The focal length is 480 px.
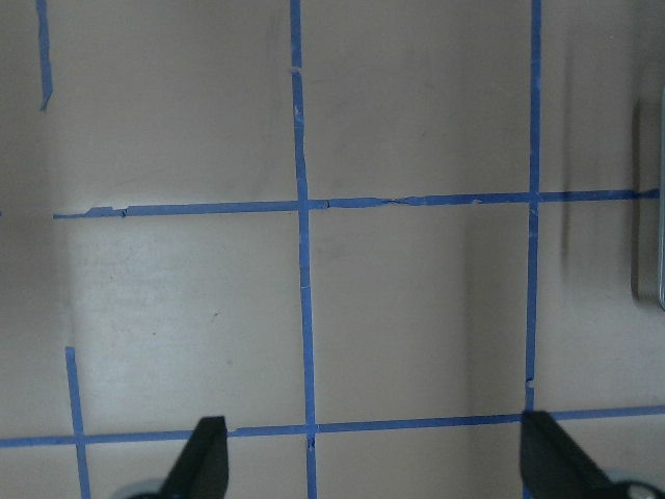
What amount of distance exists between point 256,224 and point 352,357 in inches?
6.78

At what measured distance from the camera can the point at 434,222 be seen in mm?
497

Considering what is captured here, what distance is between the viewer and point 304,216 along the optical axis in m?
0.491

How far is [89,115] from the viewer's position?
0.473 metres

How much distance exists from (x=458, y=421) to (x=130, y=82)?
1.592 feet

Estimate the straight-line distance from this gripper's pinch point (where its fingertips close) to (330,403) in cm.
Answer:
37.2

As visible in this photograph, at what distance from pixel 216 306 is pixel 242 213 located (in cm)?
10.0

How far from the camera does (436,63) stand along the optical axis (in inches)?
18.80

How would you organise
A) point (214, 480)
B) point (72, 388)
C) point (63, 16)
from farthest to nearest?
1. point (72, 388)
2. point (63, 16)
3. point (214, 480)

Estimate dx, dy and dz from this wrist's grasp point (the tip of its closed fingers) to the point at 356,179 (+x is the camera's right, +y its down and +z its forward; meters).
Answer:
(0.011, -0.129, 0.328)

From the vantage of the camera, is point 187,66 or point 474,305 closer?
point 187,66

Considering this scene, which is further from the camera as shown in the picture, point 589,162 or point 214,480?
point 589,162

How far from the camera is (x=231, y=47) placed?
1.539 ft

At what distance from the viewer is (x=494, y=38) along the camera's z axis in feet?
1.564

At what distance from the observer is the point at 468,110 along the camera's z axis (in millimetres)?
484

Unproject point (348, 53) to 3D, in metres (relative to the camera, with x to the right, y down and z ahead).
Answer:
(0.014, -0.192, 0.474)

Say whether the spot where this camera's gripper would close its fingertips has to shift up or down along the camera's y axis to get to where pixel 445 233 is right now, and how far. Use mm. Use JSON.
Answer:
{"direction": "up", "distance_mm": 74}

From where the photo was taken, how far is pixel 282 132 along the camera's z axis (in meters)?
0.481

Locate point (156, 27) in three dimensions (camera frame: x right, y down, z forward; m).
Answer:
(-0.172, -0.214, 0.465)

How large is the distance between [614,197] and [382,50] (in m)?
0.282

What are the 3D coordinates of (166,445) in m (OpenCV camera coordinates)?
(-0.179, 0.209, 0.515)

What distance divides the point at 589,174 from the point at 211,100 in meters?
0.390

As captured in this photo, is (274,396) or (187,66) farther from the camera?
(274,396)

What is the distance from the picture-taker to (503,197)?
49.6 centimetres

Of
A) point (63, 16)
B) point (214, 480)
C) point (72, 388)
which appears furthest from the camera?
point (72, 388)

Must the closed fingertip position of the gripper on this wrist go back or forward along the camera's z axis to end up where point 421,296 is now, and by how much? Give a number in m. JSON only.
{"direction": "forward", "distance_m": 0.345}

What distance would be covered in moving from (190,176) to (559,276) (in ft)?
1.292
